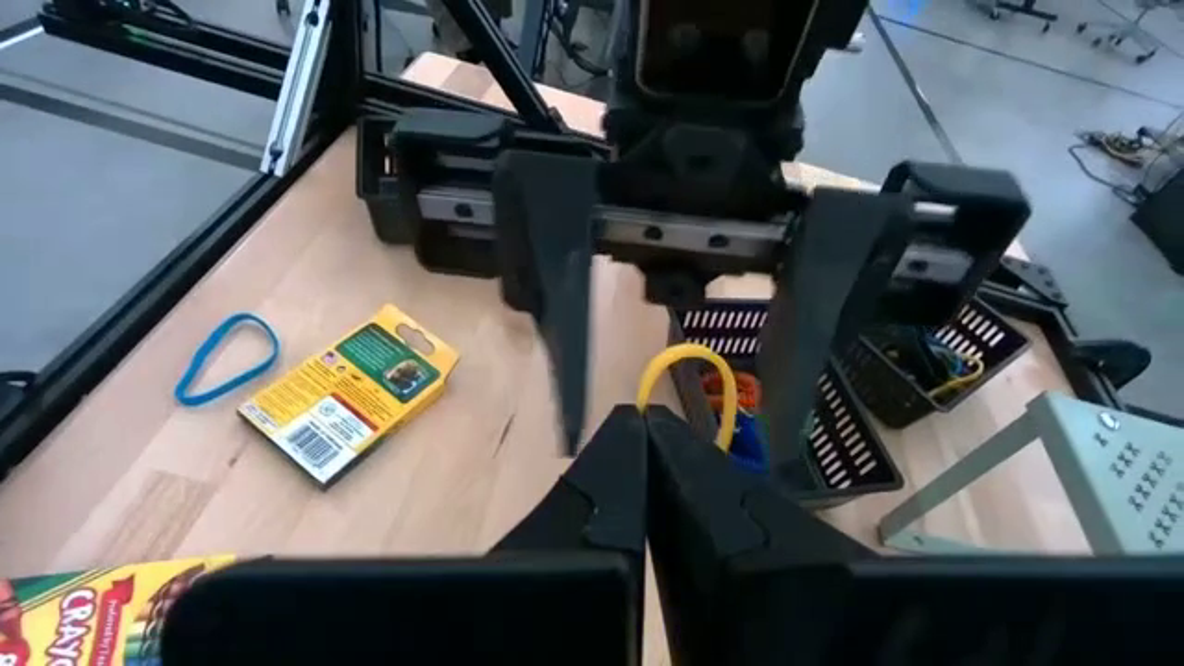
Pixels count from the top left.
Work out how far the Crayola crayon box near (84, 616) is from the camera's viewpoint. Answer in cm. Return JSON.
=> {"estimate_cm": 25.8}
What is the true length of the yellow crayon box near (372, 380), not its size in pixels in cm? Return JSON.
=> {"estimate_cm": 11.2}
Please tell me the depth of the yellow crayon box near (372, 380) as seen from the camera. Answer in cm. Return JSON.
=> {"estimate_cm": 37.0}
